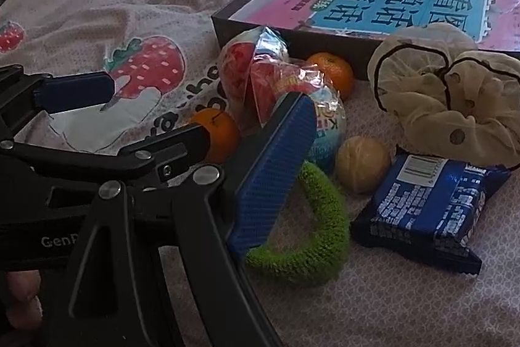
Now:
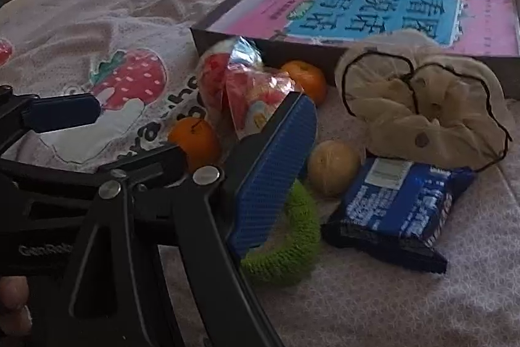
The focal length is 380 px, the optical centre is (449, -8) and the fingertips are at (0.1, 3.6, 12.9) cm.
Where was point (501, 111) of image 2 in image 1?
out of view
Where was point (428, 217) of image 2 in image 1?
[465, 216]
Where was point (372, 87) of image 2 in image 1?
[405, 82]
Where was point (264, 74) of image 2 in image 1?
[290, 65]
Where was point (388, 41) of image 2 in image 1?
[421, 35]
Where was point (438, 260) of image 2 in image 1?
[473, 261]
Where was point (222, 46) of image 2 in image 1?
[247, 36]
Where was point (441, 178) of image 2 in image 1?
[477, 176]
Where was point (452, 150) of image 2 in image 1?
[487, 148]
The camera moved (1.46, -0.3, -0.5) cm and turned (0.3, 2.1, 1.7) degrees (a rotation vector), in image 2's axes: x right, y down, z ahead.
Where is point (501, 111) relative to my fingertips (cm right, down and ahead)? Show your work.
Match in image 1: out of view, so can't triangulate
Depth ≈ 22.9 cm
Right of the camera ≈ 3.3 cm
Down from the camera ≈ 7.5 cm
From the fingertips = (right, down, depth) - fingertips = (3.3, 7.5, 22.9) - (0.1, 3.6, 12.9) = (3.2, 3.9, 10.0) cm
Between the fingers? no
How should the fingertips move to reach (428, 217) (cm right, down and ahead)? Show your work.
Match in image 1: (465, 216)
Lens distortion: too large to triangulate
Depth ≈ 16.1 cm
Right of the camera ≈ -1.0 cm
Down from the camera ≈ 10.9 cm
From the fingertips = (right, down, depth) - fingertips = (-1.0, 10.9, 16.1) - (0.1, 3.6, 12.9) = (-1.1, 7.3, 3.2) cm
Between the fingers? no
